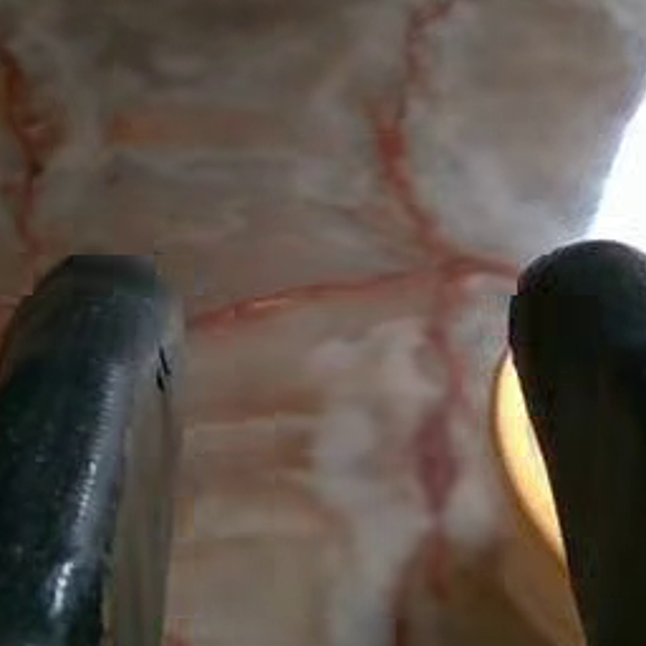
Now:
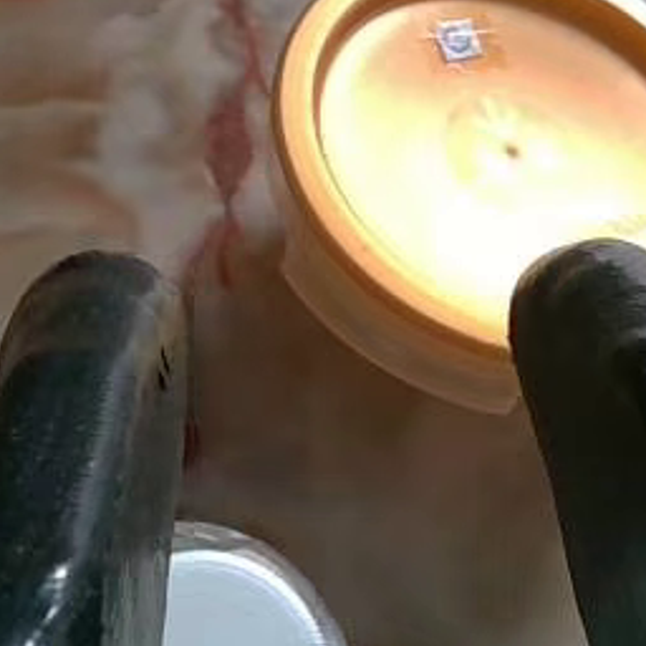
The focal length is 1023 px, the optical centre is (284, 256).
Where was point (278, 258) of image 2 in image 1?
[494, 568]
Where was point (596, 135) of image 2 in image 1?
out of view
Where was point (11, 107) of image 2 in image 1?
[235, 420]
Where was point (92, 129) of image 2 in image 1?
[306, 442]
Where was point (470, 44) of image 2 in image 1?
out of view
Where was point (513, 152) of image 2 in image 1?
out of view
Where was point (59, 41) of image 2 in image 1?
[278, 362]
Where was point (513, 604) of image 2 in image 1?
out of view
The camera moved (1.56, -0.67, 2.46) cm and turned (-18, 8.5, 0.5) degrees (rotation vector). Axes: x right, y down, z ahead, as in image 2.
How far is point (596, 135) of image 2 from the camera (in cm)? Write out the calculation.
Same point in image 1: out of view, so can't triangulate
Depth by eye: about 26.7 cm
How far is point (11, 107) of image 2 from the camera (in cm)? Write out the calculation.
Same point in image 1: (235, 420)
Lens distortion: small
With the camera's turn undone = (235, 420) rotated by (18, -8.5, -0.5) degrees = (80, 96)
Shift in x = 80 - 11 = 69 px
Pixels from centre = 80 - 284 = -204 px
Depth = (focal length * move right - pixels from centre * move ahead) / shift = (1023 * 1.56 - (-204) * 2.46) / 69 = (1595.88 - (-501.84)) / 69 = 2097.72 / 69 = 30.4 cm
